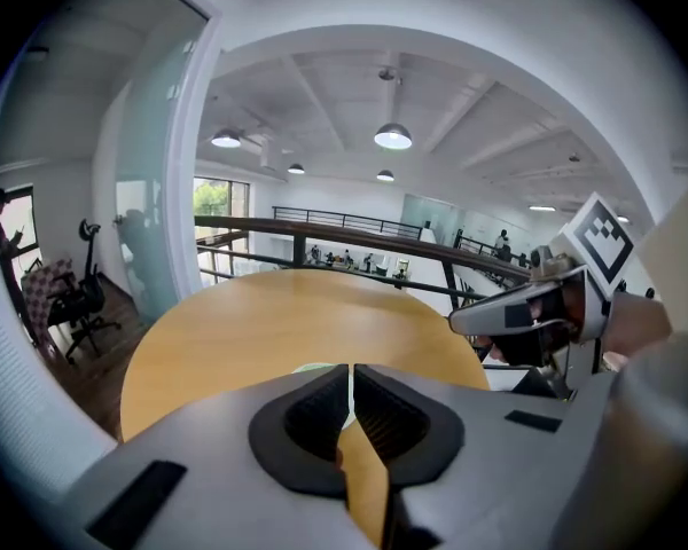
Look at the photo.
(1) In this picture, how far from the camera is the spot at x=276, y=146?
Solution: The spot at x=276, y=146 sits about 138.6 in away.
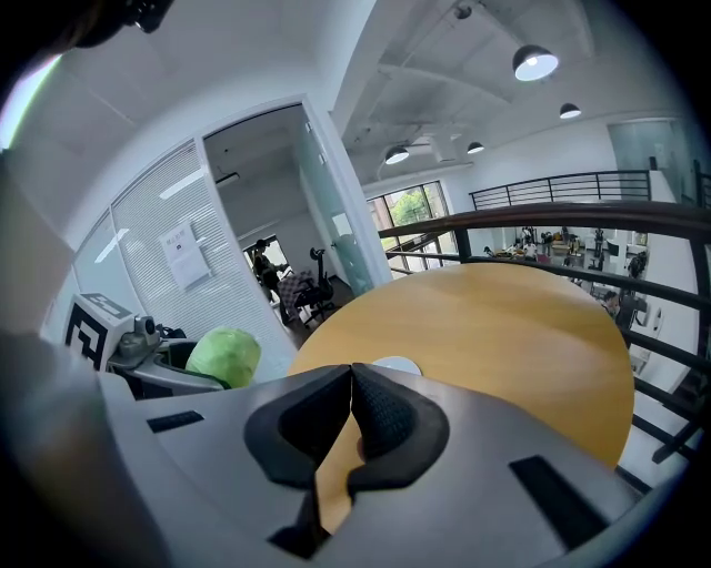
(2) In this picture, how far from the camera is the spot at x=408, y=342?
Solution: The spot at x=408, y=342 sits about 17.4 in away.
